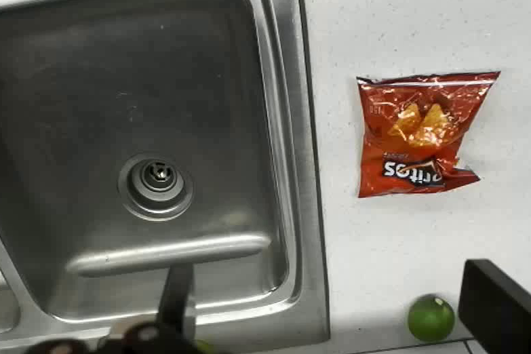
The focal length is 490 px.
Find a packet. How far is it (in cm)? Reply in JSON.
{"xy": [421, 109], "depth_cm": 49.3}
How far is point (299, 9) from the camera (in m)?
0.480
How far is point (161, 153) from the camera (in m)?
0.712
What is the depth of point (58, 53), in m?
0.626
